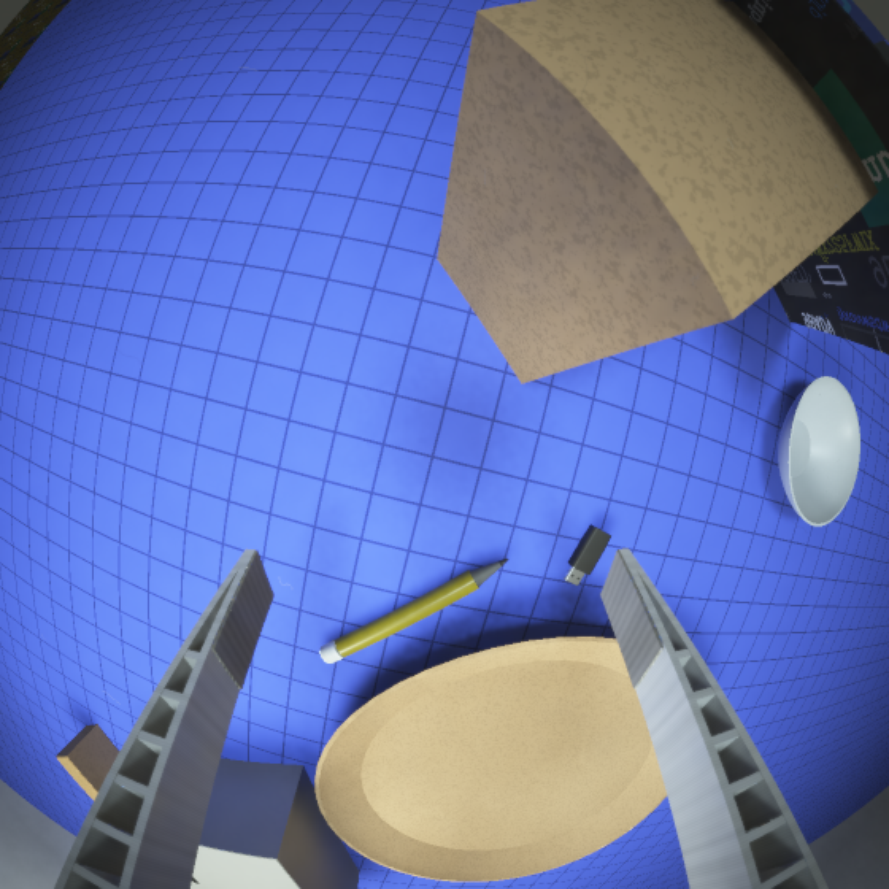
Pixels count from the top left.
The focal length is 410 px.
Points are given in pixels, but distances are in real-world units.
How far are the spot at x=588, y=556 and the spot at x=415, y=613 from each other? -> 7.9 centimeters.
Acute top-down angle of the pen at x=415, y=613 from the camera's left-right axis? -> 30 deg.
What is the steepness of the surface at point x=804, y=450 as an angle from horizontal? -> 2 deg.
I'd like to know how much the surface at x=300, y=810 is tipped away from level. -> 90 deg.
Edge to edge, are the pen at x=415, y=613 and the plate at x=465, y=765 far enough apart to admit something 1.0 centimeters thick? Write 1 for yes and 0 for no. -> 1
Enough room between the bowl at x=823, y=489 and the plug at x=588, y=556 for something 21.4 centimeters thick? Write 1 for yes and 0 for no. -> 0
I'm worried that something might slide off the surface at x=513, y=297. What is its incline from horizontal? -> 90 deg.
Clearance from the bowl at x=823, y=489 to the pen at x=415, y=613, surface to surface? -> 14.7 centimeters.
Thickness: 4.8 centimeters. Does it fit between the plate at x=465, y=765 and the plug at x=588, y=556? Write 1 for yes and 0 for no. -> 0
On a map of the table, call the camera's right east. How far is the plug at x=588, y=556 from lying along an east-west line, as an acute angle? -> 61 deg.
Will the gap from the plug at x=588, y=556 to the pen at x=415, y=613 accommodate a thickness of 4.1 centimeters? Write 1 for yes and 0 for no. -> 0
